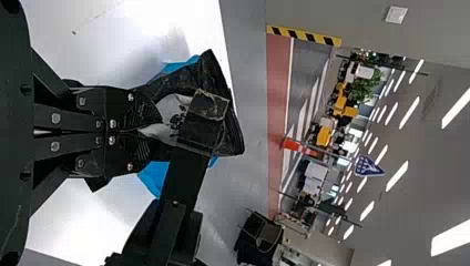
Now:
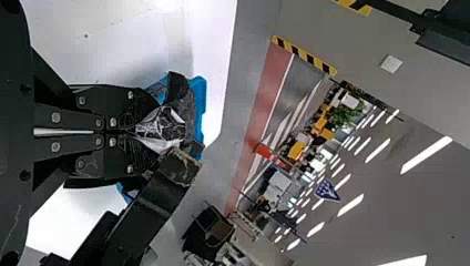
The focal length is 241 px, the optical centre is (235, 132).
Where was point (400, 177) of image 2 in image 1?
[442, 133]
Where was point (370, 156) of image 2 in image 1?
[403, 121]
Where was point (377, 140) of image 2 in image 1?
[405, 103]
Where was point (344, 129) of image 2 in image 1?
[366, 102]
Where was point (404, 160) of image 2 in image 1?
[441, 114]
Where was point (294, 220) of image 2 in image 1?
[342, 206]
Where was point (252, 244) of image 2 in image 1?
[305, 241]
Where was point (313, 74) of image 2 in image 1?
[318, 55]
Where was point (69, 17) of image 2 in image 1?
[51, 14]
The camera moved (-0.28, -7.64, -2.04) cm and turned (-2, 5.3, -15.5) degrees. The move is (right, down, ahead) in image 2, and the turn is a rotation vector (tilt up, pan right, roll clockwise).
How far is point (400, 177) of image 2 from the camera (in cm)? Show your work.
In image 1: (442, 133)
Lens distortion: small
Without the rotation = (442, 133) rotated by (2, -5.3, 15.5) degrees = (400, 173)
Disparity in y = 173 - 177 = -4 px, too small to triangulate
Estimated depth ≈ 493.9 cm
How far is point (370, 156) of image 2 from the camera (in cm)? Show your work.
In image 1: (403, 121)
Lens distortion: small
Without the rotation = (403, 121) rotated by (2, -5.3, 15.5) degrees = (370, 153)
Disparity in y = 153 - 156 = -3 px, too small to triangulate
Estimated depth ≈ 664.9 cm
